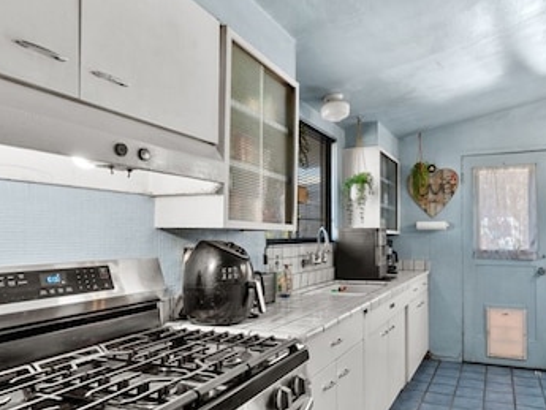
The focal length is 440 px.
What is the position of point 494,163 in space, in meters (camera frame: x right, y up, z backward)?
(2.23, 0.41, -4.14)

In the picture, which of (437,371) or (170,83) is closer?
(170,83)

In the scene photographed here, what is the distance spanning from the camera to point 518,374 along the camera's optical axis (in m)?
3.66

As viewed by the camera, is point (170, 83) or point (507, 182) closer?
point (170, 83)

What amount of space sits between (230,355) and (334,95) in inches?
91.3

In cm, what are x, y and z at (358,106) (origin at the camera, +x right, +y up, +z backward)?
(71, 79, -353)

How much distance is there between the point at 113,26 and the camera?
1280 mm

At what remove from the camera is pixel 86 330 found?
57.5 inches

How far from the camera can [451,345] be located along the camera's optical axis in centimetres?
421

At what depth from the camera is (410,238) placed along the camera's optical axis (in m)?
4.55

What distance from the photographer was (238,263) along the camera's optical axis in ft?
5.50

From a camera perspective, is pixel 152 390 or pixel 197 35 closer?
pixel 152 390

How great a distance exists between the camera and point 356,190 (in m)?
3.73

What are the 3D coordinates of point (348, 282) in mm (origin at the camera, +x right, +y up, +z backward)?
(625, -624, -3444)

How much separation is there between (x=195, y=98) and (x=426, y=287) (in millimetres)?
3412

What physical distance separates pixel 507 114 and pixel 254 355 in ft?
13.0

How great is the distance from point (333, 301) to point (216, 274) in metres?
0.89

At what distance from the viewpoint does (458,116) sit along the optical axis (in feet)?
13.6

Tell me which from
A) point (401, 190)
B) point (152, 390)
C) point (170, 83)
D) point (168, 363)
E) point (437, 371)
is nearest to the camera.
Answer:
point (152, 390)

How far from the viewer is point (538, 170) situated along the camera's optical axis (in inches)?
155

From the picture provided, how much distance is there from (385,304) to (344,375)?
0.85 meters

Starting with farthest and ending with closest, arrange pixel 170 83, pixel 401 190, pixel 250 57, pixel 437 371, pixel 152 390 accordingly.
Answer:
pixel 401 190 → pixel 437 371 → pixel 250 57 → pixel 170 83 → pixel 152 390

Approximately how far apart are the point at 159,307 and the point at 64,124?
34.3 inches
